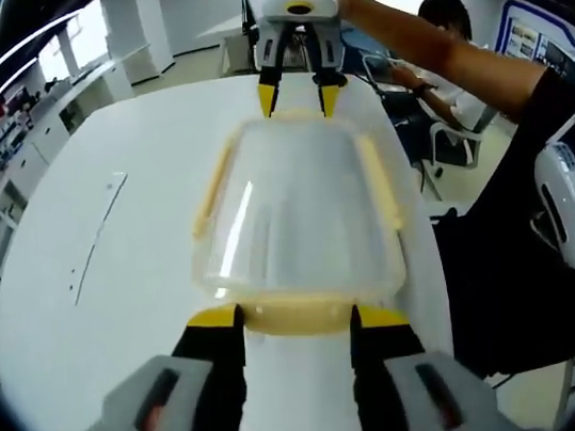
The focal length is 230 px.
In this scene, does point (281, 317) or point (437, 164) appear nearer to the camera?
point (281, 317)

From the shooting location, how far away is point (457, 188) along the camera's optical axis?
128.6 centimetres

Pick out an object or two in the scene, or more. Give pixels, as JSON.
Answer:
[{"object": "clear plastic storage box", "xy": [296, 213]}, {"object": "white table", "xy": [109, 299]}]

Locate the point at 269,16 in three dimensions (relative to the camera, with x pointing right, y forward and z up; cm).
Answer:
(-2.2, 16.8, 21.0)

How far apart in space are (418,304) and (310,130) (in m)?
0.250

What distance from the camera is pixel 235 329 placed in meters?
0.087

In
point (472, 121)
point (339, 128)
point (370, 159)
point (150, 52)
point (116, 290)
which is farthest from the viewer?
point (150, 52)

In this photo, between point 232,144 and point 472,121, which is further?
point 472,121

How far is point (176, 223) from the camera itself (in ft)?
1.056

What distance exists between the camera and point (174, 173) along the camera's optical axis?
15.12 inches

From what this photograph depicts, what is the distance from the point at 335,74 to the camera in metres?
0.217

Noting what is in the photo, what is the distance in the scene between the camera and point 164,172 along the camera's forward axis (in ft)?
1.274

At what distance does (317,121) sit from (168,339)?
326mm

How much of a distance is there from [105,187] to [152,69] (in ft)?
12.640

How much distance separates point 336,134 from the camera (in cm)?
23.1

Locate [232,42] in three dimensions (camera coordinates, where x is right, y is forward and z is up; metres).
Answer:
(-0.695, 2.049, 2.060)

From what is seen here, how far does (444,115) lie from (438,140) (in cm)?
18.2

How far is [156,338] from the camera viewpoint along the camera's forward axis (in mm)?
224
